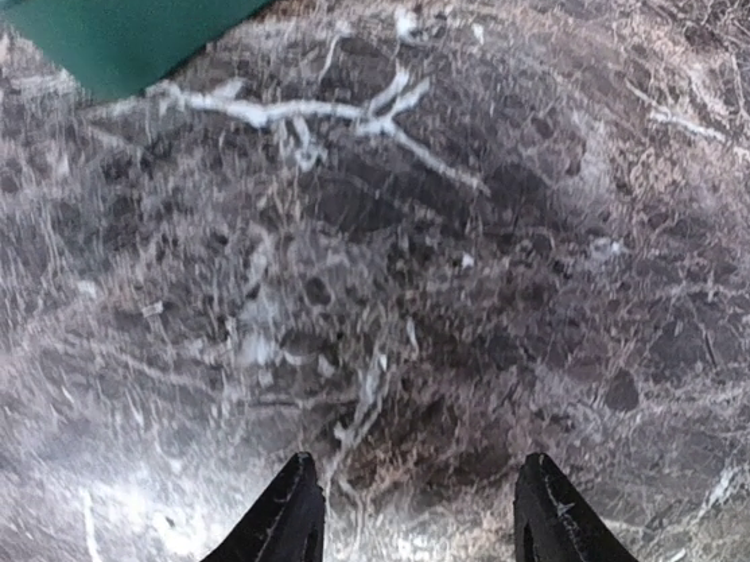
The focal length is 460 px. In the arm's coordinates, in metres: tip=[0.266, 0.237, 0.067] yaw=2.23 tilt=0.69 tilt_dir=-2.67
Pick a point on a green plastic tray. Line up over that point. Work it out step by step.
Green plastic tray: at (117, 12)
Spot straight below the gripper: (396, 461)
Error right in the image ≈ -0.091 m
Error up in the image ≈ 0.127 m
Image right, in the arm's axes = (cos(yaw), sin(yaw)) = (cos(2.23), sin(2.23)) = (-0.612, 0.790)
Image up, in the arm's axes = (-sin(yaw), cos(yaw)) = (-0.790, -0.612)
Move = error right × image right + error up × image up = -0.091 × (-0.612, 0.790) + 0.127 × (-0.790, -0.612) = (-0.045, -0.150) m
New position = tip + move = (0.266, 0.237) + (-0.045, -0.150) = (0.221, 0.087) m
Length of the move = √((-0.045)² + (-0.150)²) = 0.157 m
Already lined up (within 0.02 m)? 0.157 ≥ 0.02, so no
